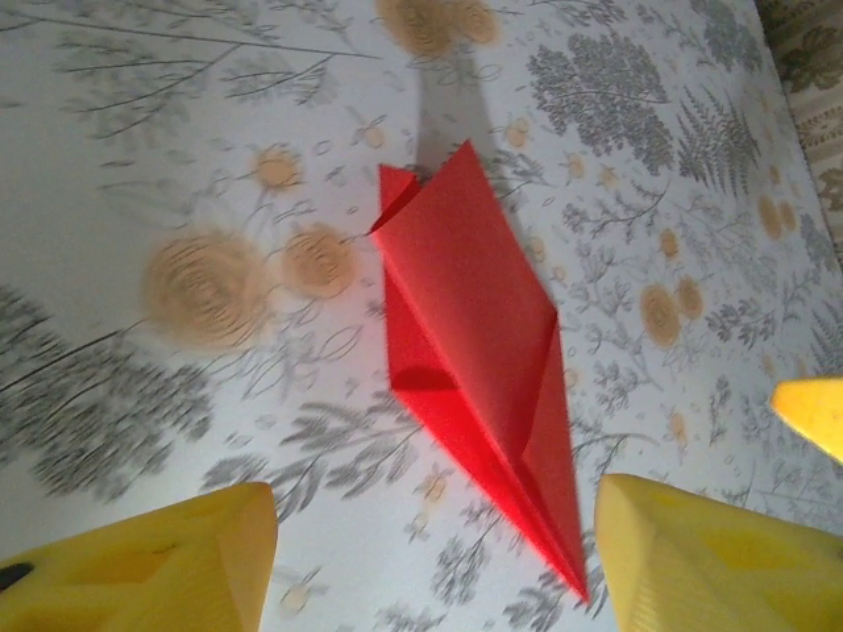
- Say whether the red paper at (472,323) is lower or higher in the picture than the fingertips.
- higher
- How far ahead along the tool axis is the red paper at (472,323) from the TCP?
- 10.4 cm
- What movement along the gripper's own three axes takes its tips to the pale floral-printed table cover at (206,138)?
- 8.0 cm to the left, 5.0 cm up, 11.9 cm forward
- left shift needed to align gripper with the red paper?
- no
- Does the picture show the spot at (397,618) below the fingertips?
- yes
